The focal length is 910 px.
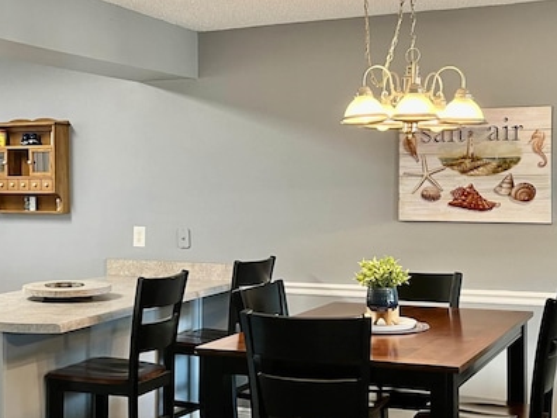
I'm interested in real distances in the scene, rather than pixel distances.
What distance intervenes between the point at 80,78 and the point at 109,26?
3.56 feet

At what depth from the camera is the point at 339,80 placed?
16.0 ft

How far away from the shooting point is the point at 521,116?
14.8 ft

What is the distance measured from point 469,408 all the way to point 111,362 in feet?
5.11

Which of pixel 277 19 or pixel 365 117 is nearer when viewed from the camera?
pixel 365 117

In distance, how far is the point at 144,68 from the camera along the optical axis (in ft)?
15.5

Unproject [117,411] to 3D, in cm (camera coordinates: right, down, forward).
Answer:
(-76, 96, 429)

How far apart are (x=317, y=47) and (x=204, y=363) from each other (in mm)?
2355

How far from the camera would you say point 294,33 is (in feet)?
16.3

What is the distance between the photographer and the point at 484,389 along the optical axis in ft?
15.2

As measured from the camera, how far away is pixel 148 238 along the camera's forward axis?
17.4 feet

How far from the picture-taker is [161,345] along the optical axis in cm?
379

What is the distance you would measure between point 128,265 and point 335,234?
1.28 meters

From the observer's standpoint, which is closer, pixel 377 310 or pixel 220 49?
pixel 377 310

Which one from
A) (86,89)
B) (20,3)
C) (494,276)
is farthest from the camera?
(86,89)

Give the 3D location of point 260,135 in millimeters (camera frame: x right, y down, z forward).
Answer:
(-98, -405, 5065)

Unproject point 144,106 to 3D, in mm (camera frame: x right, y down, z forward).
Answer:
(-785, -599, 5317)

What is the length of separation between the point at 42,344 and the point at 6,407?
33 centimetres

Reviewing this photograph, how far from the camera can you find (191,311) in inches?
196

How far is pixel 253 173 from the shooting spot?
5.08 m

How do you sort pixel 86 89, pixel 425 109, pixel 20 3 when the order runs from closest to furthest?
1. pixel 425 109
2. pixel 20 3
3. pixel 86 89

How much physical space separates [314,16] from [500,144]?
117 cm

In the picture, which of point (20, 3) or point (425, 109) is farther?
point (20, 3)
